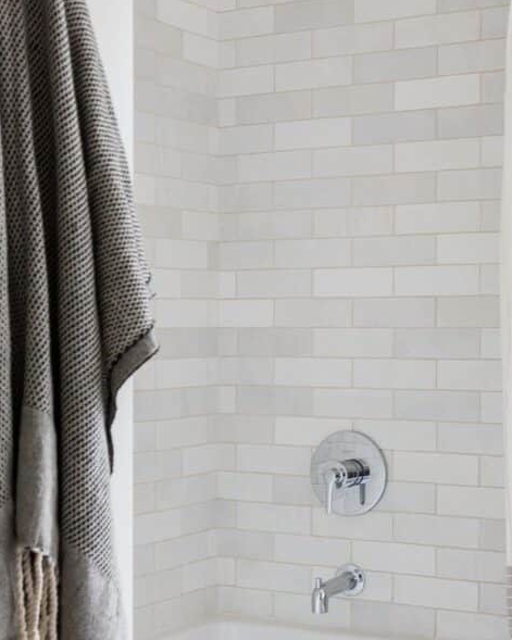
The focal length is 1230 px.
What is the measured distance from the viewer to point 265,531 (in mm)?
2999

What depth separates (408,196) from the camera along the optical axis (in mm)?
2816

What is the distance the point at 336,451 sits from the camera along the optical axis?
2.88 meters

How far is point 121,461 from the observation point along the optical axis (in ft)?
4.88

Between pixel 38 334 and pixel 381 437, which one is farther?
pixel 381 437

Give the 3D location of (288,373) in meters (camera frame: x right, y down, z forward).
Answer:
(0.08, 0.13, 2.98)

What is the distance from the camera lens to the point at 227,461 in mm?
3061

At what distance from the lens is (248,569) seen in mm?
3025

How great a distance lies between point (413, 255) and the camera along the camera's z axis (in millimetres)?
2807

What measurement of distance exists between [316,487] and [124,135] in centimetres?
156

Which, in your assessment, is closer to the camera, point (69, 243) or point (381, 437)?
point (69, 243)

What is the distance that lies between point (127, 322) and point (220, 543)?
190cm

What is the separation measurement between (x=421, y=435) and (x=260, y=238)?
635mm

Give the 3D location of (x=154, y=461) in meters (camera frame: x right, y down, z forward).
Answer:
(-0.23, 0.33, 2.86)

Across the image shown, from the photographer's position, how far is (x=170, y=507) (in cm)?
291

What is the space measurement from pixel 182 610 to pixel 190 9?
1443 millimetres

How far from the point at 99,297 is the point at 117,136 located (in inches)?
7.0

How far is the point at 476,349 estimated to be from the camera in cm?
272

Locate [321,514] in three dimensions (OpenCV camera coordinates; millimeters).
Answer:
(155, 464, 2918)
